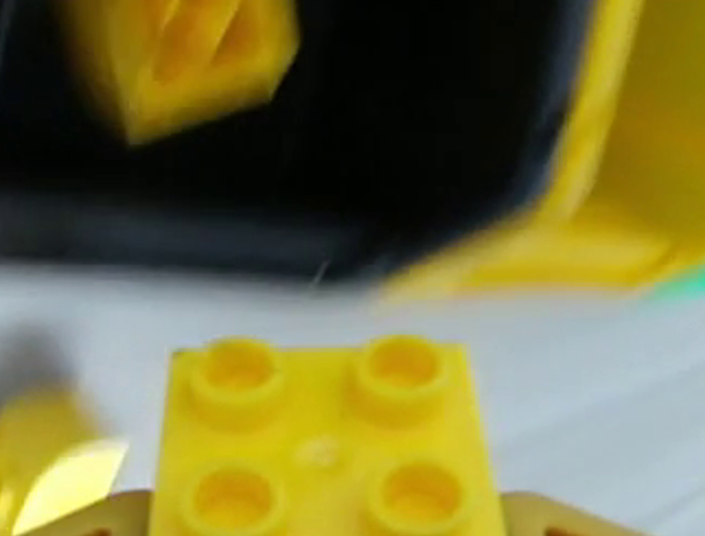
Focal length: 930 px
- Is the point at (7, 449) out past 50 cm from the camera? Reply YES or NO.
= NO.
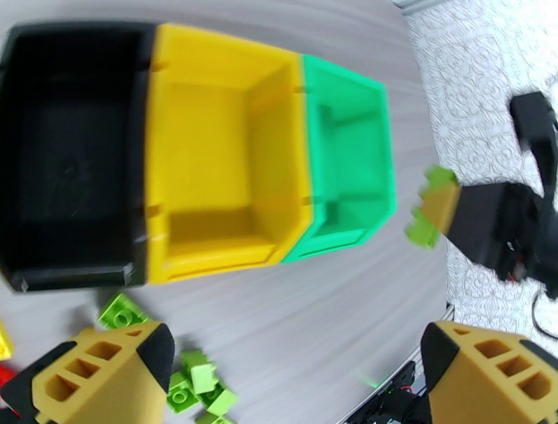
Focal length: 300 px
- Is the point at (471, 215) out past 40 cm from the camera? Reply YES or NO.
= NO.
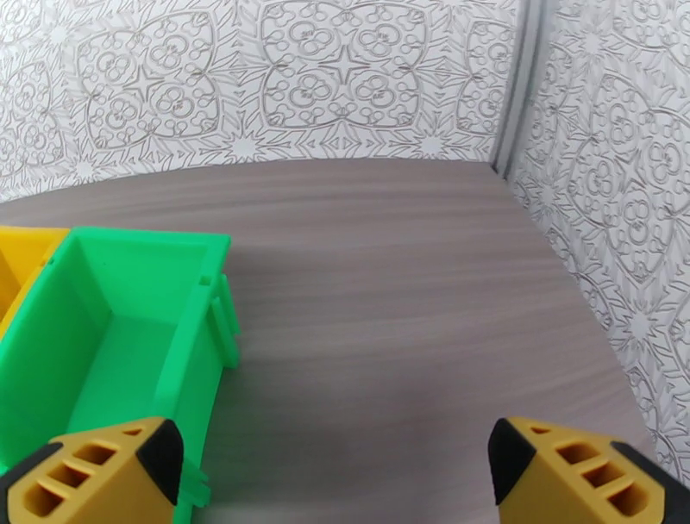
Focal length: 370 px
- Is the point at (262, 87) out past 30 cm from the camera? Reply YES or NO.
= YES.
